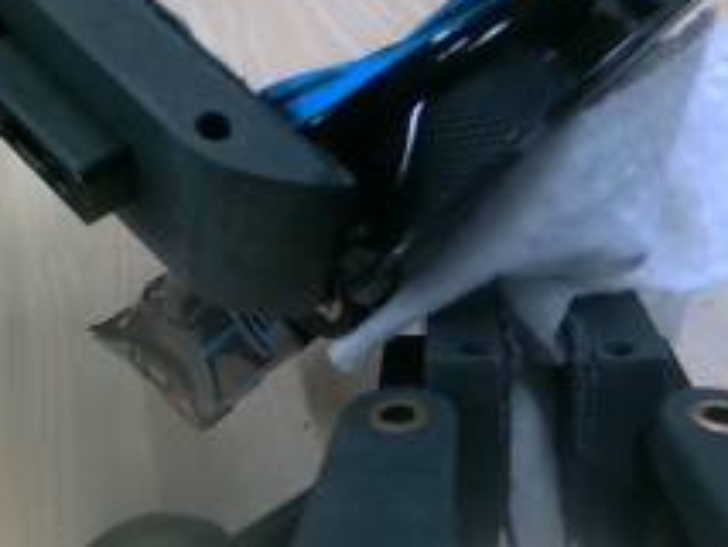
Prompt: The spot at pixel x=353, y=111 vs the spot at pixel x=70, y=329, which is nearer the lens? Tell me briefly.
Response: The spot at pixel x=353, y=111, it seems.

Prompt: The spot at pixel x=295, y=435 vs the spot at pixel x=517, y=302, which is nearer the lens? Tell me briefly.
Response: The spot at pixel x=517, y=302, it seems.

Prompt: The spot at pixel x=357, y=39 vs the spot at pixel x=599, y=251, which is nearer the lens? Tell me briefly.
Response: The spot at pixel x=599, y=251, it seems.

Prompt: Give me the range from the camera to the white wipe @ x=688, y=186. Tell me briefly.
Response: Looks like 9.1 centimetres.

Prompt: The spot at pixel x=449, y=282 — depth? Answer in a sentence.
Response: The camera is 8.6 centimetres from the spot at pixel x=449, y=282.

